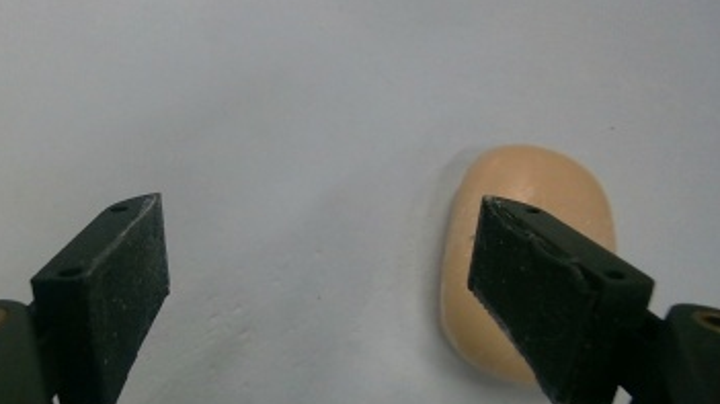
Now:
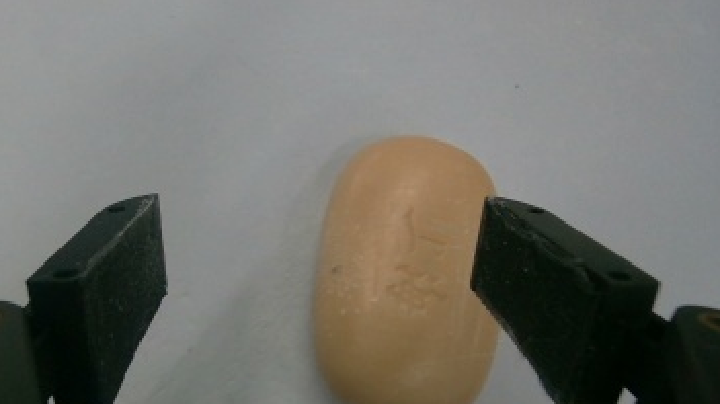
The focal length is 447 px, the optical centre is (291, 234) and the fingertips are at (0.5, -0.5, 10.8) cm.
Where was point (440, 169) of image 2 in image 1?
[549, 173]
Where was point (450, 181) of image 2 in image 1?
[558, 183]
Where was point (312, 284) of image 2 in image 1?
[435, 258]
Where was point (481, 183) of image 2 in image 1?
[587, 186]
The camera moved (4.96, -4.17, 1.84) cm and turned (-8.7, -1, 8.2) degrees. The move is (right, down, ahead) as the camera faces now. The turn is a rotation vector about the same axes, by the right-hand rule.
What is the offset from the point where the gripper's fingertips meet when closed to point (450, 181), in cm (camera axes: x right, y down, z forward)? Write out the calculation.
Same point in image 1: (558, 183)
Lens distortion: small
With the camera's turn undone = (558, 183) rotated by (8.7, 1, -8.2) degrees = (563, 71)
Disparity in x = 563 - 450 = 113 px
Pixels from centre = 563 - 291 = 272 px
Depth = (focal length * move right - pixels from centre * move ahead) / disparity = (447 * 4.96 - 272 * 1.84) / 113 = (2217.12 - 500.48) / 113 = 1716.64 / 113 = 15.2 cm
Right of the camera = (x - centre x) * depth / focal length = (450 - 291) * 15.2 / 447 = 5.4 cm
Down from the camera = (y - centre y) * depth / focal length = (181 - 234) * 15.2 / 447 = -1.8 cm
From the fingertips = (right, down, depth) - fingertips = (5.4, -1.8, 15.2) - (0.5, -0.5, 10.8) = (4.9, -1.3, 4.4) cm
Would the fingertips close on that exact spot? no
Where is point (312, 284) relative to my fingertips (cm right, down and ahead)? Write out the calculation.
Same point in image 1: (435, 258)
Lens distortion: small
With the camera's turn undone = (435, 258) rotated by (8.7, 1, -8.2) degrees = (442, 168)
Disparity in x = 442 - 312 = 130 px
Pixels from centre = 442 - 291 = 151 px
Depth = (focal length * move right - pixels from centre * move ahead) / disparity = (447 * 4.96 - 151 * 1.84) / 130 = (2217.12 - 277.84) / 130 = 1939.28 / 130 = 14.9 cm
Right of the camera = (x - centre x) * depth / focal length = (312 - 291) * 14.9 / 447 = 0.7 cm
Down from the camera = (y - centre y) * depth / focal length = (284 - 234) * 14.9 / 447 = 1.7 cm
From the fingertips = (right, down, depth) - fingertips = (0.7, 1.7, 14.9) - (0.5, -0.5, 10.8) = (0.2, 2.2, 4.1) cm
Would the fingertips close on that exact spot? no
